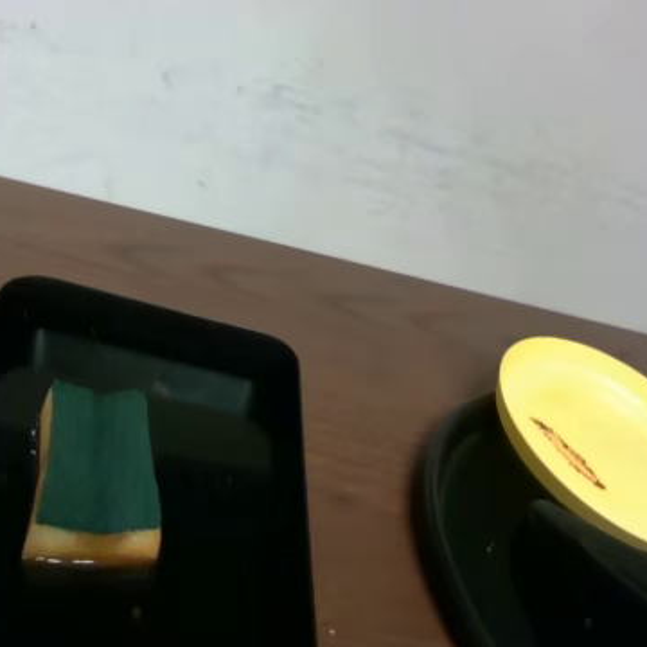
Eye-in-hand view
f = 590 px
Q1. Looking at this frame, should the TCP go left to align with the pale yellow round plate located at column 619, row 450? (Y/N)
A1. N

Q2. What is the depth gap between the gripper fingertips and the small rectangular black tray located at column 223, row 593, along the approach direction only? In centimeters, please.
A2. Roughly 11.0 cm

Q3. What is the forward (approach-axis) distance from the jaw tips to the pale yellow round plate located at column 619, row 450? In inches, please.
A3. Roughly 10.6 in

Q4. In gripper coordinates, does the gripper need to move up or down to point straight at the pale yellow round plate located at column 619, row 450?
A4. Down

